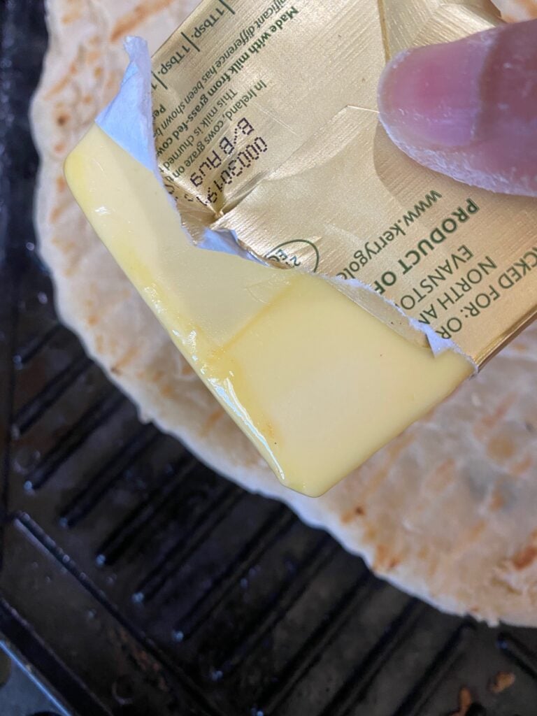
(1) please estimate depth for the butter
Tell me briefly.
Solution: About 125 millimetres from the camera.
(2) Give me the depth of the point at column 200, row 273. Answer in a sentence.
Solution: It's roughly 126 millimetres from the lens.
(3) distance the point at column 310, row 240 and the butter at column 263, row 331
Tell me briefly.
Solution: 16 millimetres
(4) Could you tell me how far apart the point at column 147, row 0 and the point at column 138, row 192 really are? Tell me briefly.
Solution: Close to 58 millimetres.
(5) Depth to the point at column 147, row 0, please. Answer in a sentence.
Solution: The point at column 147, row 0 sits about 162 millimetres away.
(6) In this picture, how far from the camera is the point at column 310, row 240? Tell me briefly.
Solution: 119 millimetres or so.
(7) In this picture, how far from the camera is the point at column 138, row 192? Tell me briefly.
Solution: 127 millimetres, roughly.
